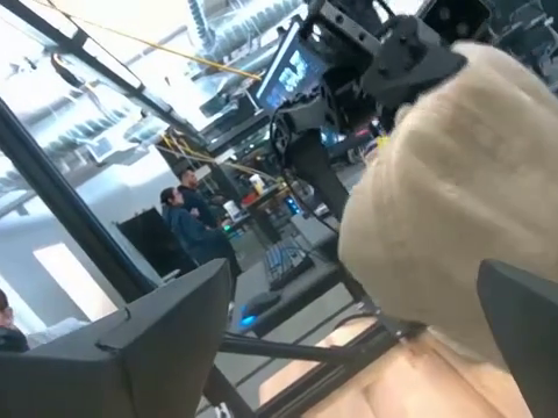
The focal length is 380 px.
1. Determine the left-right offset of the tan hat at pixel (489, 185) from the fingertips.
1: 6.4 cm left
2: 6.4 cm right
2
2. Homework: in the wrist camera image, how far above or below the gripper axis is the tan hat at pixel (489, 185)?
0.7 cm up
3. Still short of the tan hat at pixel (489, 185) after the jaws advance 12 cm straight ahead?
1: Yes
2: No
2
